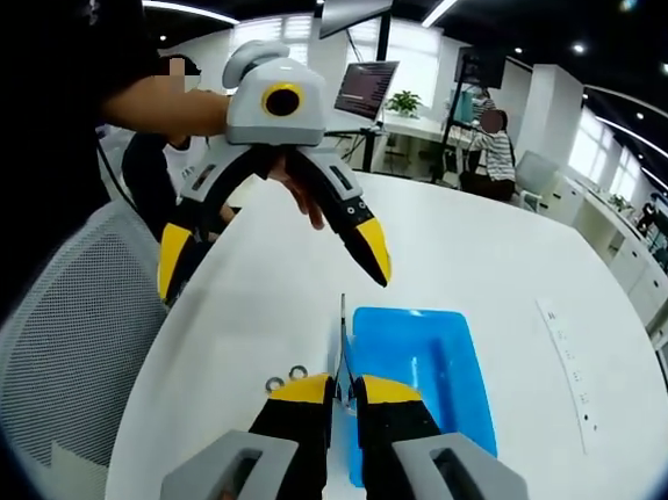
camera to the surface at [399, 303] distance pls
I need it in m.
about 0.313 m
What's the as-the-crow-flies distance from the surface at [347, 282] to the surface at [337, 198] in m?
about 0.178 m
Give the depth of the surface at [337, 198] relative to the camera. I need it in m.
about 0.182 m
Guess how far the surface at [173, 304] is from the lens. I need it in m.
about 0.287 m
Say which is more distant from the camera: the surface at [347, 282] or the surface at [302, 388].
the surface at [347, 282]
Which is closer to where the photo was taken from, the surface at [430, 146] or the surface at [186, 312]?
the surface at [186, 312]
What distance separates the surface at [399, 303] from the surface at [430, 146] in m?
about 2.671 m
